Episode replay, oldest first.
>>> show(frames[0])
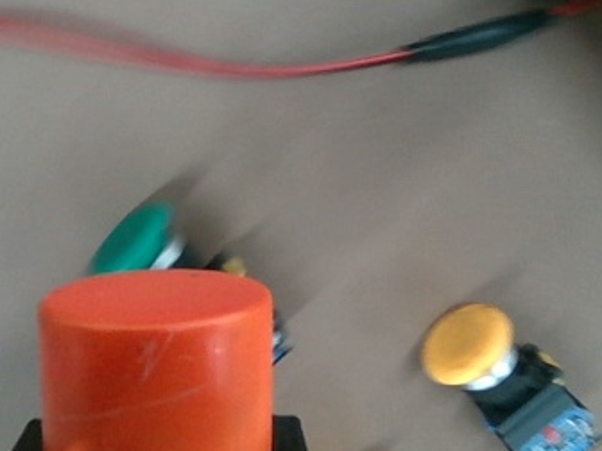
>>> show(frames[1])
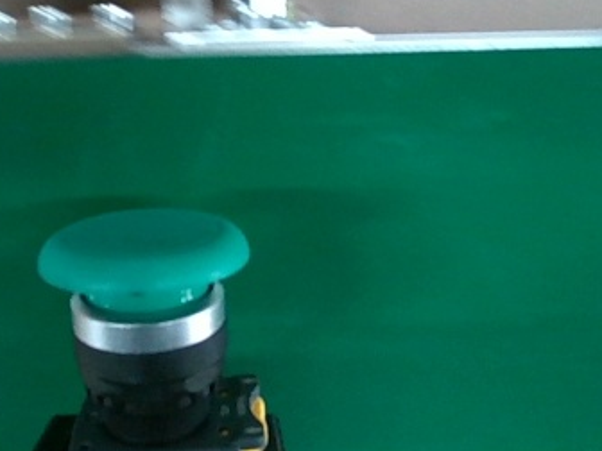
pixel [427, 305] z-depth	0.19 m
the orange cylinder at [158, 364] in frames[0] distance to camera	0.12 m
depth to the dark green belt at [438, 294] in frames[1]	0.19 m
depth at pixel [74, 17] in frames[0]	0.25 m
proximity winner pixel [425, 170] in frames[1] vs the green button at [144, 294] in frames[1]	The green button at [144, 294] in frames[1]
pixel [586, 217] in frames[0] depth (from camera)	0.32 m
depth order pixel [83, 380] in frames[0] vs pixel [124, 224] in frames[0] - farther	Pixel [124, 224] in frames[0]
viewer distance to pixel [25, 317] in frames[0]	0.28 m
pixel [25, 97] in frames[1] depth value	0.16 m
